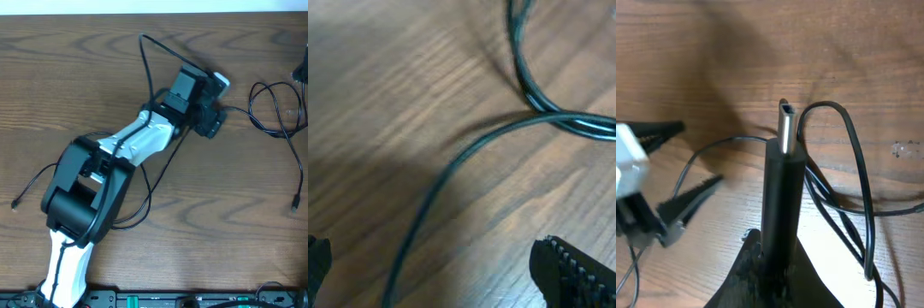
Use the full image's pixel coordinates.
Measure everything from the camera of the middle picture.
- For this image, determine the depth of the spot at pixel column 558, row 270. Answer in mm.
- 89 mm
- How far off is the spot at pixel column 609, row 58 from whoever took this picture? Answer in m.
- 0.183 m
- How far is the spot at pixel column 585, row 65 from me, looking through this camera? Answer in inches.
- 7.0 in
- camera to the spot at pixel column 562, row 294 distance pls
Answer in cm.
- 8.7 cm
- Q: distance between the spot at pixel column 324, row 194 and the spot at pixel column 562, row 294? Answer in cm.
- 10.7 cm
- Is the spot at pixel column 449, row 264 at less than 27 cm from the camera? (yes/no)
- Yes
